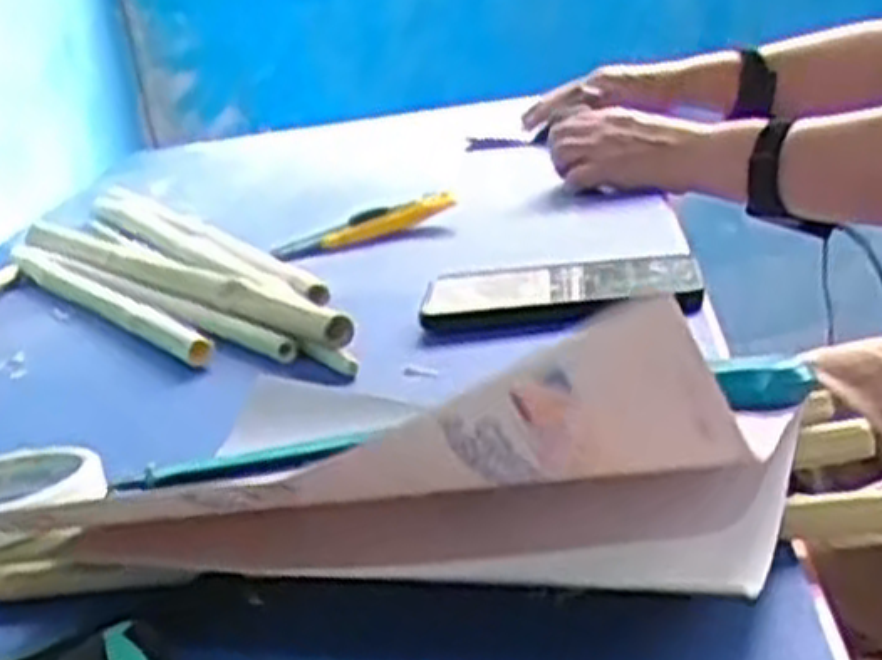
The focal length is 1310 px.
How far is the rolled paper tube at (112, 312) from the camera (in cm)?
93.5
